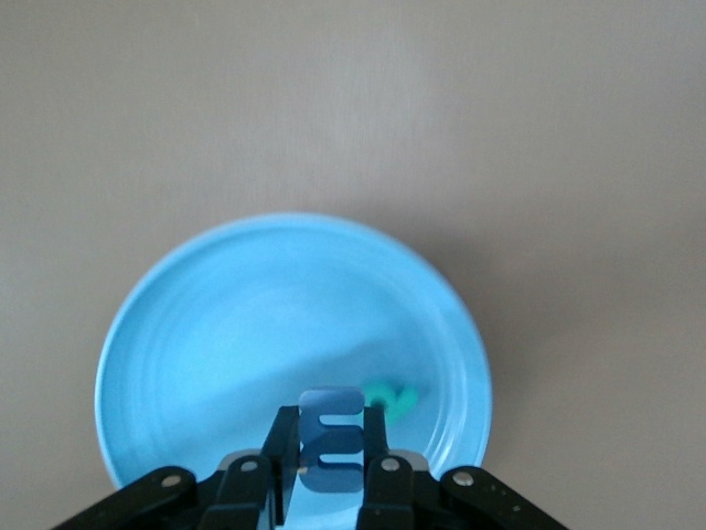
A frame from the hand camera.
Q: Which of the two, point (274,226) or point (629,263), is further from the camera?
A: Point (629,263)
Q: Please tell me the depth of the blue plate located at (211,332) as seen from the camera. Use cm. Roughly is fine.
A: 23 centimetres
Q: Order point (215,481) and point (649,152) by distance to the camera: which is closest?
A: Point (215,481)
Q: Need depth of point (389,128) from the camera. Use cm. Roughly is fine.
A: 22 centimetres
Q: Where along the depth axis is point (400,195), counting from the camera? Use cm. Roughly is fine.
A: 22 centimetres
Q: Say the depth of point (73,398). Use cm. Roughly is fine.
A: 23 centimetres
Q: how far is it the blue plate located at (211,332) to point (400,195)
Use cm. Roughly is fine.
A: 12 centimetres
